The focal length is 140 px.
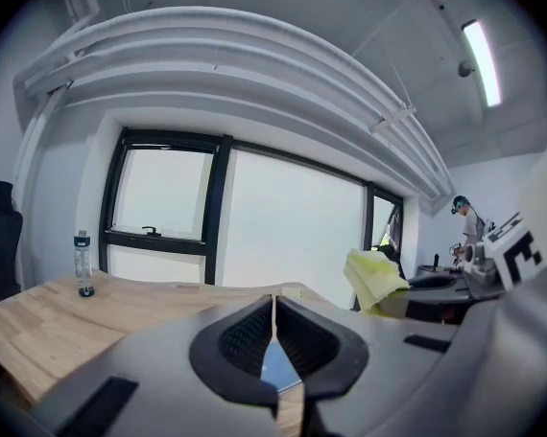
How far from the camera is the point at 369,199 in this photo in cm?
160.2

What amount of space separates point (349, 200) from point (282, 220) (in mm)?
893

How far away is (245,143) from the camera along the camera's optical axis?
3.777 ft

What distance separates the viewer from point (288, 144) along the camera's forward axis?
114.5cm

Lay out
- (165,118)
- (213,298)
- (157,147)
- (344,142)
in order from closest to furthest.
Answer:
(213,298) → (165,118) → (157,147) → (344,142)

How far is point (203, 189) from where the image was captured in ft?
3.511

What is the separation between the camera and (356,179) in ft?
5.203

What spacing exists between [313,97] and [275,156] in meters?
0.583

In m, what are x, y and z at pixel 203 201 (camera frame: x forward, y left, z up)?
(1.069, 0.545, 0.135)

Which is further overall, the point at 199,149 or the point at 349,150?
the point at 349,150

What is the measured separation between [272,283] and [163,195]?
116.0 cm

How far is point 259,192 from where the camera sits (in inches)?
48.53

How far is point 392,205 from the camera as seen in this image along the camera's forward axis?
1985 mm

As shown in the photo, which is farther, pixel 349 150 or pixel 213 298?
pixel 349 150

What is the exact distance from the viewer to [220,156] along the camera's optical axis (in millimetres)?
1039

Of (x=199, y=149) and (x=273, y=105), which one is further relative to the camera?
(x=199, y=149)

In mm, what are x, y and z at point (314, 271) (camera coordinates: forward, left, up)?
(1359, -408, -529)

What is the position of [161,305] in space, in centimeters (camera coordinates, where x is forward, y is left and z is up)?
(42.3, 43.6, -33.5)

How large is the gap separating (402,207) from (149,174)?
10.557 feet

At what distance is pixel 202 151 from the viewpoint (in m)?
1.054

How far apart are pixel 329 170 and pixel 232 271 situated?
136.7cm

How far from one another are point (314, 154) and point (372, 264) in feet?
4.347

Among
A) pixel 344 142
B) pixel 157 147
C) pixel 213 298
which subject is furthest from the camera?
pixel 344 142
